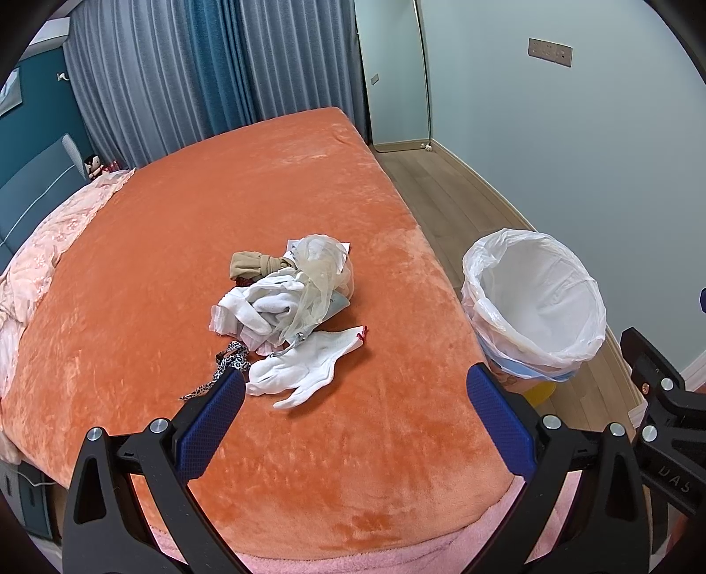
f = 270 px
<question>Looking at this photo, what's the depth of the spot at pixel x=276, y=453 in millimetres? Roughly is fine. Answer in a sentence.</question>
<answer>I'd say 253 millimeters.</answer>
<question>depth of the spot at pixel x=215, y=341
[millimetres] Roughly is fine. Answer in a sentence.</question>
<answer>I'd say 365 millimeters.</answer>
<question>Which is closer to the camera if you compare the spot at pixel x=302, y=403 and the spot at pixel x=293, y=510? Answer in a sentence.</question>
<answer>The spot at pixel x=293, y=510 is closest.</answer>
